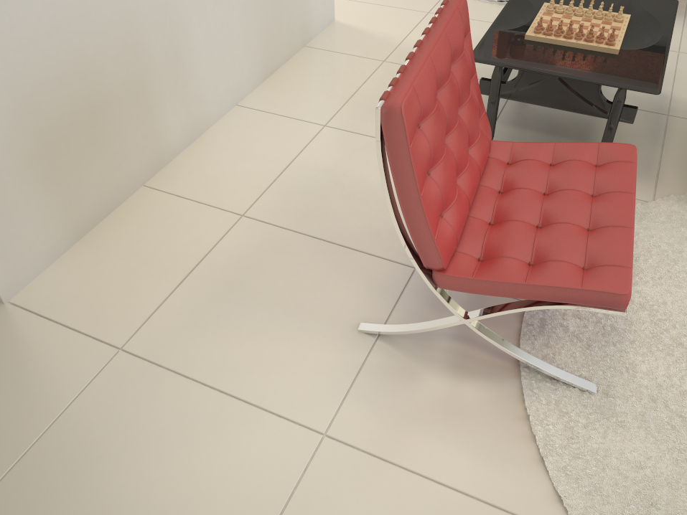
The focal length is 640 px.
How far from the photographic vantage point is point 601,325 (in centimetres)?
197

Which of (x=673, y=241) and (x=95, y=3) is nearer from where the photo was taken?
(x=95, y=3)

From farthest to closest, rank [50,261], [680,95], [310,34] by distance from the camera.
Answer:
[310,34]
[680,95]
[50,261]

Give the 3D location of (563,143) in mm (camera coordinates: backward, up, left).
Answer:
(-2073, 374, -722)

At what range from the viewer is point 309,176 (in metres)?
2.59

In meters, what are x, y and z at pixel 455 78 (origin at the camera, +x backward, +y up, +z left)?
(-1.77, 0.51, -0.32)

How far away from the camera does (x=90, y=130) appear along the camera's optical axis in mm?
2216

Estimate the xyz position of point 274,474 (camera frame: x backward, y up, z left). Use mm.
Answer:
(-1656, -554, 176)

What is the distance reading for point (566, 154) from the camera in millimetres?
2030

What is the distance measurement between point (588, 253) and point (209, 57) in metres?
1.82

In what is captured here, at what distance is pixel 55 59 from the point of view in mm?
1992

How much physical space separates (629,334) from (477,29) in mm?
2256

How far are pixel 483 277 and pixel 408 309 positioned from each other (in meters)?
0.43

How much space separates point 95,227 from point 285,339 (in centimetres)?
93

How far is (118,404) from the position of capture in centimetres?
182

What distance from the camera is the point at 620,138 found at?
273cm

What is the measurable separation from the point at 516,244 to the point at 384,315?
500 millimetres

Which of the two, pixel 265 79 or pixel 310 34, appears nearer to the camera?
pixel 265 79

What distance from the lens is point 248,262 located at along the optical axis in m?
2.23

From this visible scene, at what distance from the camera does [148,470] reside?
167 cm

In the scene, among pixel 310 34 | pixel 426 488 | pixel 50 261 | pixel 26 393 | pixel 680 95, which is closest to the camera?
pixel 426 488

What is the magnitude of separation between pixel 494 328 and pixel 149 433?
1054mm
